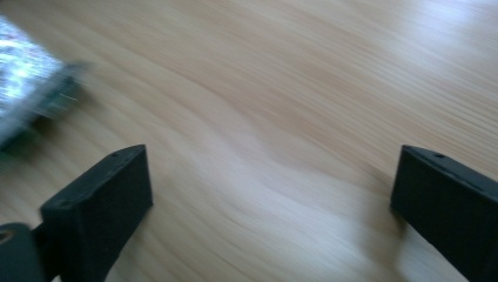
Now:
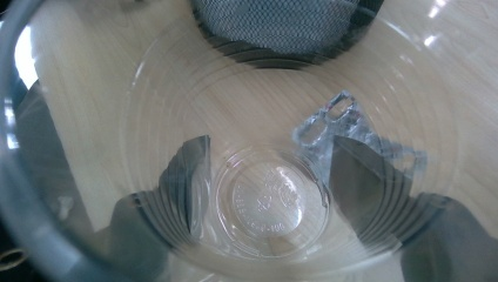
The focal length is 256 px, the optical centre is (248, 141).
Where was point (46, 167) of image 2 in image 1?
out of view
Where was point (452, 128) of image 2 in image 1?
[183, 33]
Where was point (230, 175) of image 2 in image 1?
out of view
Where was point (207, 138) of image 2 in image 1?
out of view
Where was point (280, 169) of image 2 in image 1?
out of view
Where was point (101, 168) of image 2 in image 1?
out of view
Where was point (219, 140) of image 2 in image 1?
out of view
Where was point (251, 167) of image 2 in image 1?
out of view
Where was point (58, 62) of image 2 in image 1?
out of view
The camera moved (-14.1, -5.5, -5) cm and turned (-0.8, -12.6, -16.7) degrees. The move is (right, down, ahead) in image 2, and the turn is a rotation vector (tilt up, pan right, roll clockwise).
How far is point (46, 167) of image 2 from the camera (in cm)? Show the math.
Match in image 1: out of view, so can't triangulate
Depth by eye ≈ 20.2 cm
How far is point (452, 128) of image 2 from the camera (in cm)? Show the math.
Match in image 1: (183, 33)
Lens distortion: small
Corrected for the turn = (183, 33) rotated by (0.8, 12.6, 16.7) degrees = (273, 25)
Disparity in x = 273 - 452 = -179 px
Pixels from centre = 273 - 248 = 25 px
Depth = (focal length × move right - pixels from centre × move ahead) / disparity = (256 × (-14.1) - 25 × (-5)) / (-179) = (-3609.6 - (-125)) / (-179) = -3484.6 / (-179) = 19.5 cm
